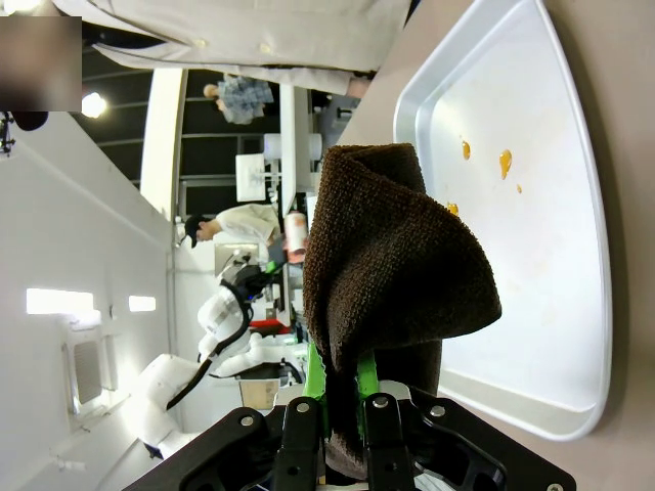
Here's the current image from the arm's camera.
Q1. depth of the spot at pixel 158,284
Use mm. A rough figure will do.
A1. approximately 4816 mm

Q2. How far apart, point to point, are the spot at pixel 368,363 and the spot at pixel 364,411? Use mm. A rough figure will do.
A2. approximately 24 mm

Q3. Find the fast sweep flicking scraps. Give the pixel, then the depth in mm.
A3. no fast sweep flicking scraps in this image

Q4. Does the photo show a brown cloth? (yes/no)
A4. yes

